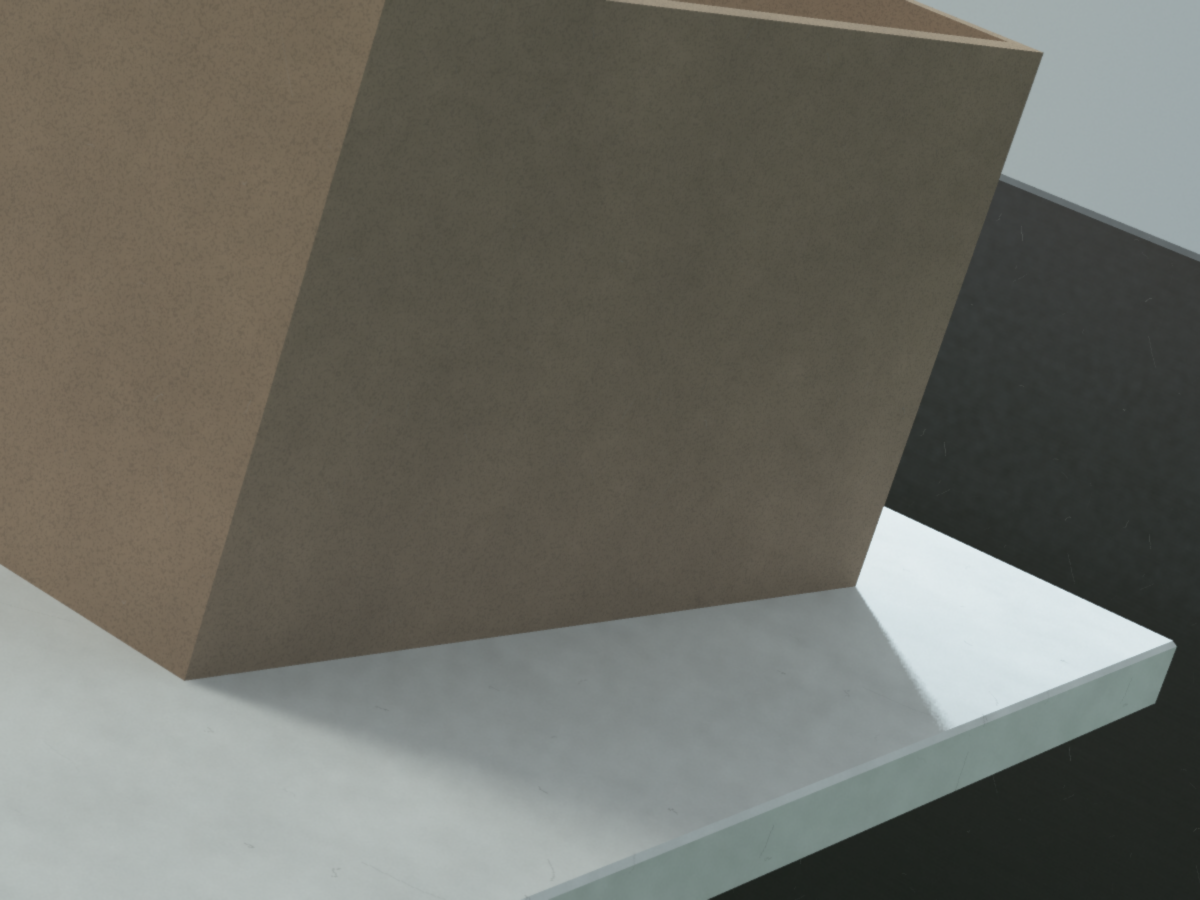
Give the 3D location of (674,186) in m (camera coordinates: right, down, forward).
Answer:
(0.024, -0.086, 1.069)

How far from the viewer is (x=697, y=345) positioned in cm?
112.0

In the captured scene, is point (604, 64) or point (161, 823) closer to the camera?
point (161, 823)

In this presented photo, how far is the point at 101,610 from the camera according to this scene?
0.994 metres

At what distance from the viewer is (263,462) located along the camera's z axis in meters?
0.962

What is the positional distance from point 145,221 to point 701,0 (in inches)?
15.17

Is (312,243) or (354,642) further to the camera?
(354,642)

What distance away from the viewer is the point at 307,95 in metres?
0.937

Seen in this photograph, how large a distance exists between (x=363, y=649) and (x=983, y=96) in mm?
332

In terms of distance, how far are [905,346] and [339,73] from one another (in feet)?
1.195

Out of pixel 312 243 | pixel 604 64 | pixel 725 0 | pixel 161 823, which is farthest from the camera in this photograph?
pixel 725 0

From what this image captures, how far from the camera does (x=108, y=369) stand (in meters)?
0.988

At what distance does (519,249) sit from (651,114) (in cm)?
6.6

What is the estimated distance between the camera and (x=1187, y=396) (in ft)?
5.149

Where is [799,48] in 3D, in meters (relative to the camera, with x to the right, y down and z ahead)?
(0.067, -0.134, 1.093)

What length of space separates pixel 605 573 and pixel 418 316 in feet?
0.574

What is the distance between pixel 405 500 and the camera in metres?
1.025

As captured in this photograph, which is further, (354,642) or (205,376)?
(354,642)

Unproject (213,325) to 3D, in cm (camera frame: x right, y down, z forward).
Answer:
(-11.4, -3.7, 96.2)

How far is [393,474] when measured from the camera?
101.4 centimetres

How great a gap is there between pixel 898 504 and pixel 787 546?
0.431 metres

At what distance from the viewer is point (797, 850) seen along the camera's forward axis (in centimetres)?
106.5

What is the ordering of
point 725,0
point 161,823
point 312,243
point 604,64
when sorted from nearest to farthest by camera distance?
point 161,823
point 312,243
point 604,64
point 725,0
